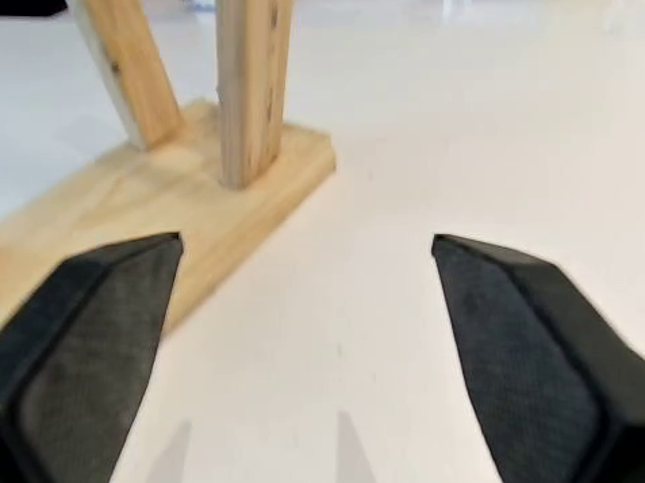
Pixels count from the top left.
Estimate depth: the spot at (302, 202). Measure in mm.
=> 246mm.
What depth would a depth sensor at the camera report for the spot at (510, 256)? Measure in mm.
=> 80mm.
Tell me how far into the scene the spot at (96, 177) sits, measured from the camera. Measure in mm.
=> 258mm.
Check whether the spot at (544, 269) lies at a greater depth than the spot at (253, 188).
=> No.
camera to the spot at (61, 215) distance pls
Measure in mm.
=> 234mm.
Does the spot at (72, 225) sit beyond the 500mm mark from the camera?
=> No.
